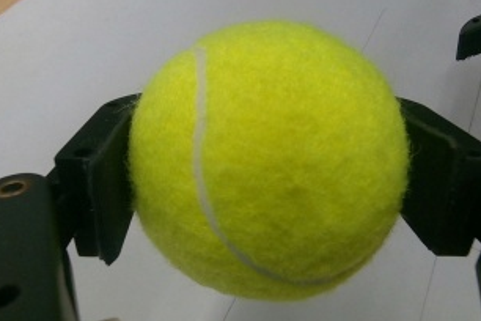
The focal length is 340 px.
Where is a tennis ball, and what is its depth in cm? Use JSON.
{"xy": [268, 145], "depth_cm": 5.0}
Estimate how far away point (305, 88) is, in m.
0.053
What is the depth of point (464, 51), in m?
0.204
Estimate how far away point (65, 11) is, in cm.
31.1
